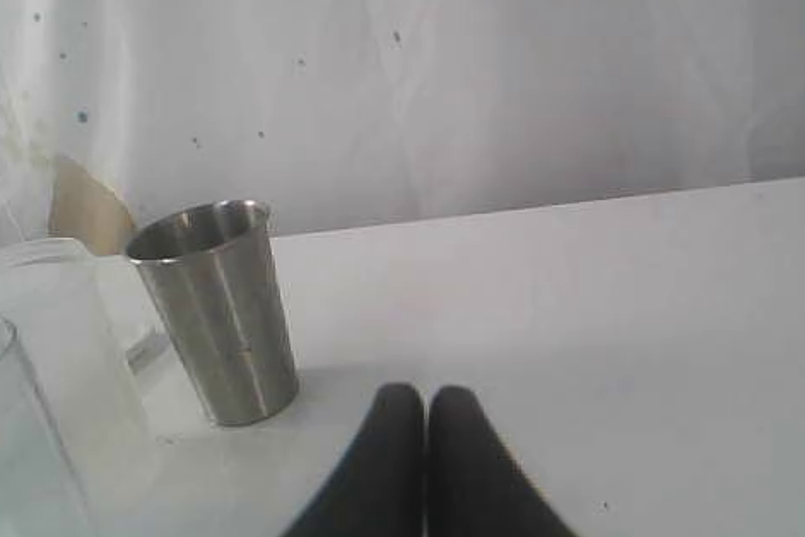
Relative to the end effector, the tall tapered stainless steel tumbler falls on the left.
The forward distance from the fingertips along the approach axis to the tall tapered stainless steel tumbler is 0.33m.
